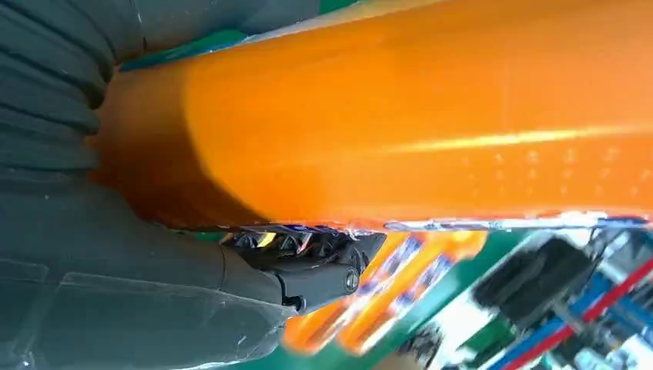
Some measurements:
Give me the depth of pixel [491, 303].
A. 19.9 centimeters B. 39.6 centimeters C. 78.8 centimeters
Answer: C
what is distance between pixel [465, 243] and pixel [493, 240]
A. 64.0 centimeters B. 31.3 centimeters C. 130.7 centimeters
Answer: B
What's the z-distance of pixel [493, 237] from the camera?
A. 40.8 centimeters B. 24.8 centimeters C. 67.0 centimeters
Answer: C
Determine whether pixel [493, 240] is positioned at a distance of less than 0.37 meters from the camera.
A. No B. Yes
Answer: A
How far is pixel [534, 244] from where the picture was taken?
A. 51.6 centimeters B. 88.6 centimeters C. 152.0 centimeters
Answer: B
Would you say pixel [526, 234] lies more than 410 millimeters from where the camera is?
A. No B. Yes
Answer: B
